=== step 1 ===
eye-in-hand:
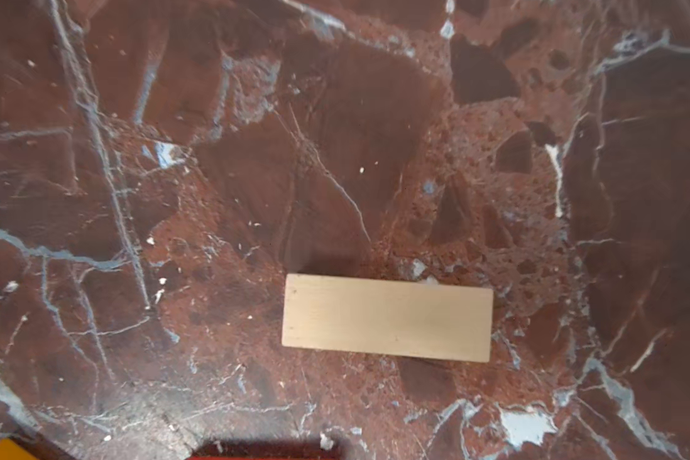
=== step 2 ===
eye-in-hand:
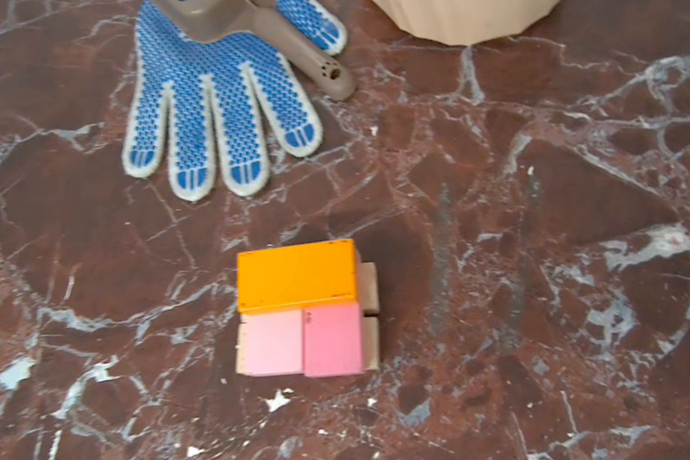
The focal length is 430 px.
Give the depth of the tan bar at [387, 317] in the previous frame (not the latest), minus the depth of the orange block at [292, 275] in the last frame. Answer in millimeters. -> -53 mm
